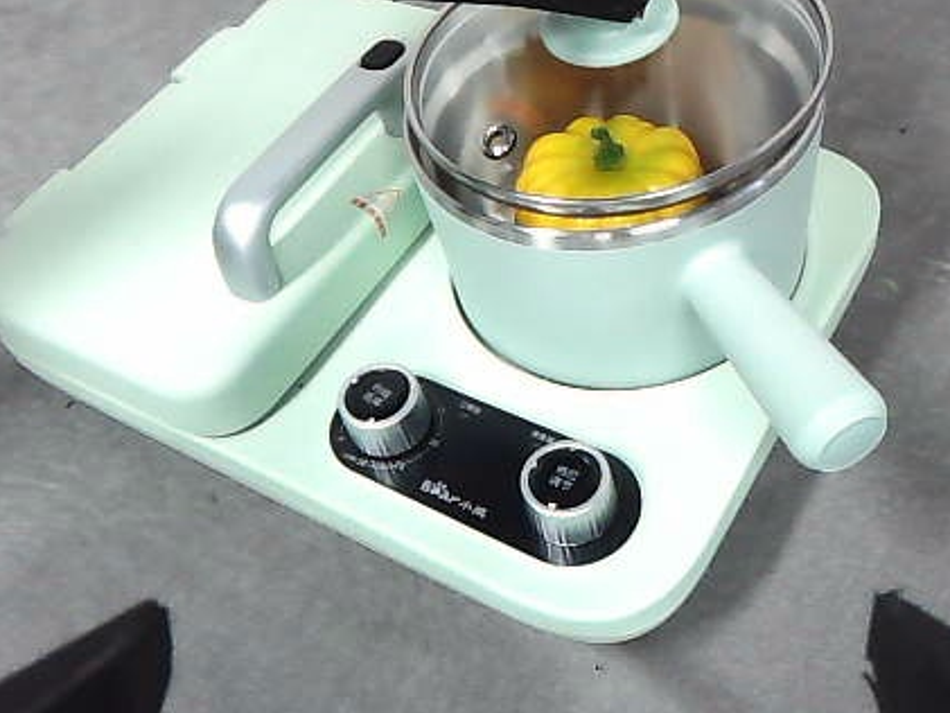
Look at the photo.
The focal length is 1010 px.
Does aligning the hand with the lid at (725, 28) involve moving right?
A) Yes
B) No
A) Yes
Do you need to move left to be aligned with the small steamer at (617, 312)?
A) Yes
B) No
B) No
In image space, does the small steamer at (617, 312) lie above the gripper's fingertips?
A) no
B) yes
B) yes
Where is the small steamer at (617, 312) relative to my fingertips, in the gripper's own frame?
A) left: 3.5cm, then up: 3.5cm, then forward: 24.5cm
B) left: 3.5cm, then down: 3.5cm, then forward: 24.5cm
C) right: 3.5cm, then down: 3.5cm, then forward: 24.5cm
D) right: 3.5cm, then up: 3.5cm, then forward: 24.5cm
C) right: 3.5cm, then down: 3.5cm, then forward: 24.5cm
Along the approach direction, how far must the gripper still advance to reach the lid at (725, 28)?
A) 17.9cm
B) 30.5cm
B) 30.5cm
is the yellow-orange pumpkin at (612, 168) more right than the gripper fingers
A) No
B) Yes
B) Yes
